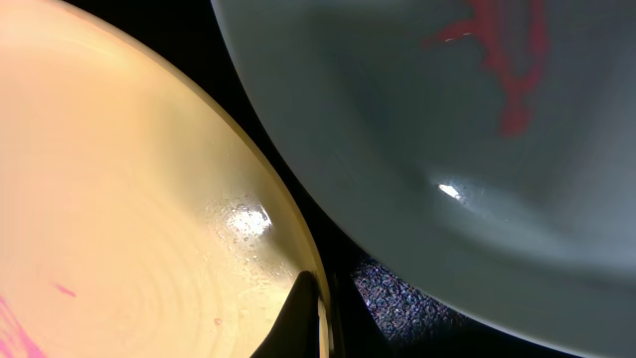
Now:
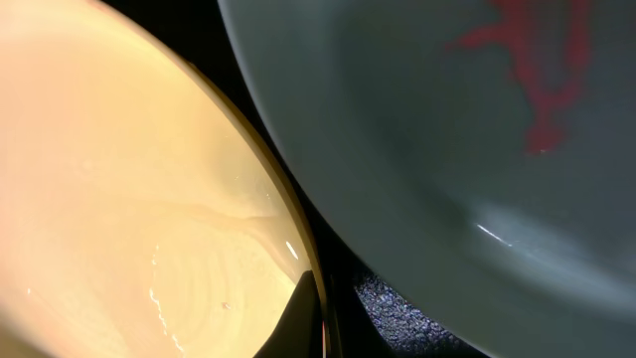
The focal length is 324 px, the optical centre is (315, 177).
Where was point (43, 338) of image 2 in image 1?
out of view
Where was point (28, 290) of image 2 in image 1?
out of view
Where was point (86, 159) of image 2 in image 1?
out of view
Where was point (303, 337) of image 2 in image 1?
on the gripper
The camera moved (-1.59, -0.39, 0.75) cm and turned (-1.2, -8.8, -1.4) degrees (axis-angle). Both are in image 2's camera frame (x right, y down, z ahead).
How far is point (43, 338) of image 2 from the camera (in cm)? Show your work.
In image 1: out of view, so can't triangulate
Depth by eye ≈ 13.4 cm
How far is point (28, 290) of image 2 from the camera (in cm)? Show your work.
In image 1: out of view, so can't triangulate
Depth by eye ≈ 12.5 cm
